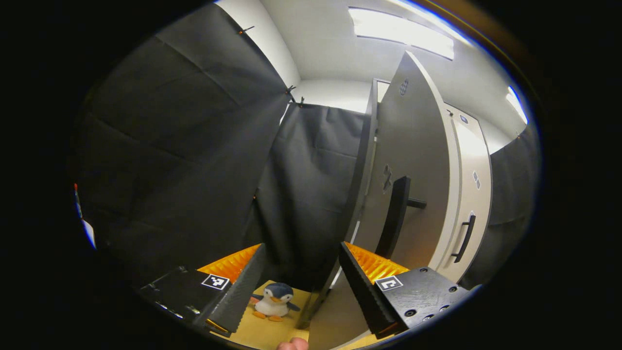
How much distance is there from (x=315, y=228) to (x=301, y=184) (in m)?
0.278

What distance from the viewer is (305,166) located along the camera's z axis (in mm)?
859

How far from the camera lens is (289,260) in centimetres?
75.5

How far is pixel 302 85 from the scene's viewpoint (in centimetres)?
177.5

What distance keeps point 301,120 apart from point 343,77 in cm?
147.6

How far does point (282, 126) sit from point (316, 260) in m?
0.911

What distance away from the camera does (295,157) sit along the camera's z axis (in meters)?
0.875

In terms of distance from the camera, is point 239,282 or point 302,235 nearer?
point 239,282

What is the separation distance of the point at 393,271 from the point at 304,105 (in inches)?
41.74

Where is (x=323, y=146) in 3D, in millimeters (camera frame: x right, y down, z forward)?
(73, -198, 883)

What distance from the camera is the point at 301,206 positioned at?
80.9 cm

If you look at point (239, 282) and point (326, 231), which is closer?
point (239, 282)

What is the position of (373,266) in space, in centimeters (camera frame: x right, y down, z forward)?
(4.7, 7.7, 9.1)

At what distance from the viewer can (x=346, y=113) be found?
36.38 inches

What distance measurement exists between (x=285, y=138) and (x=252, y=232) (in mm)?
648

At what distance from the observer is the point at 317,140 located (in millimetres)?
895

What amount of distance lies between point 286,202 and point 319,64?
2.041 meters

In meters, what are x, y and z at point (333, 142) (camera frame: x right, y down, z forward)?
(0.134, -0.223, 0.883)

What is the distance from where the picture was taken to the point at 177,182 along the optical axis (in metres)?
0.387

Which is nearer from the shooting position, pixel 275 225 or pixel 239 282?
pixel 239 282

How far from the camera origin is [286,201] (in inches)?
32.44
